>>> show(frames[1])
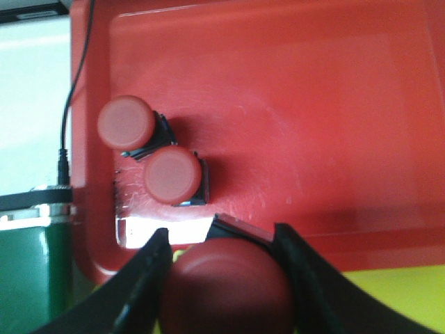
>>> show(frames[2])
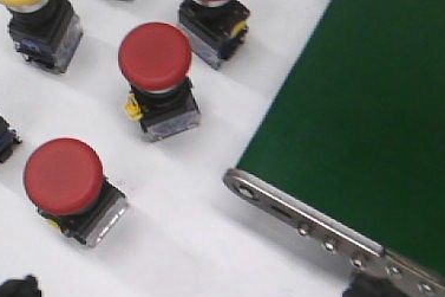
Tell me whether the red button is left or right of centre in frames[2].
left
